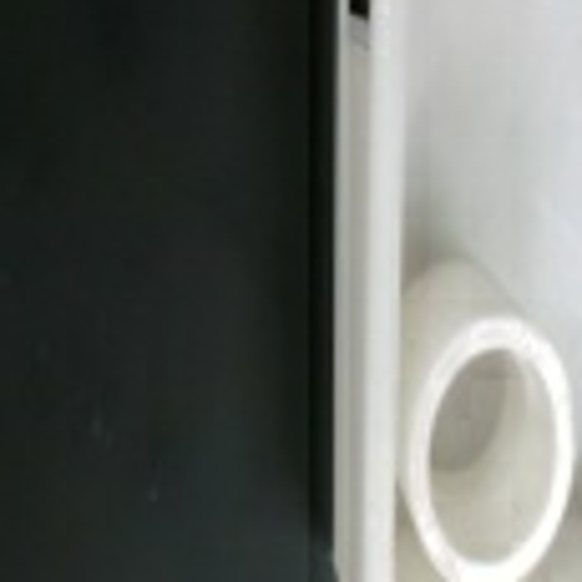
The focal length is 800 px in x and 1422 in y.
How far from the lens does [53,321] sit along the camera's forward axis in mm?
171

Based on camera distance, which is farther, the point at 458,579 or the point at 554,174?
the point at 554,174

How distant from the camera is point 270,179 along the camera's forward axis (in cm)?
17.3

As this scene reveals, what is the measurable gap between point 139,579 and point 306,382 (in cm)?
4.6

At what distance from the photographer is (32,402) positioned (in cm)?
17.2

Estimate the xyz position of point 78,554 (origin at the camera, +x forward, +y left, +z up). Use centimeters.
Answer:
(17.8, 4.8, -3.4)

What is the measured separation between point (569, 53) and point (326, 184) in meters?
0.052

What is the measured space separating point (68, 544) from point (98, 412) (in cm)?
1.9

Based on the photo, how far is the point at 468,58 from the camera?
17.0cm

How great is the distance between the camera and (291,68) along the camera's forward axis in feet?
0.559

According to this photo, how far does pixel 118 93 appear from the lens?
0.167 meters

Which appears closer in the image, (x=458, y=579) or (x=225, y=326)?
(x=458, y=579)

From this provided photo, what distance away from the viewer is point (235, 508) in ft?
0.594

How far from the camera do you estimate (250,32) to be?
6.63 inches

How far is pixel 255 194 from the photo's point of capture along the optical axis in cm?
17.3

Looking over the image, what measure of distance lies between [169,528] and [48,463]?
2.9 cm

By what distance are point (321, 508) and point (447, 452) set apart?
3.1 cm

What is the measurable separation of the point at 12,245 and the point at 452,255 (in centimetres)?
9.4

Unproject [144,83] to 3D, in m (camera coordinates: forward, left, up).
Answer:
(0.167, 0.031, 0.024)

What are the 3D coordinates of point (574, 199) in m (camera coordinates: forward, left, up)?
(0.177, -0.060, 0.011)

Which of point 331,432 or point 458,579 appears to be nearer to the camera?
point 458,579
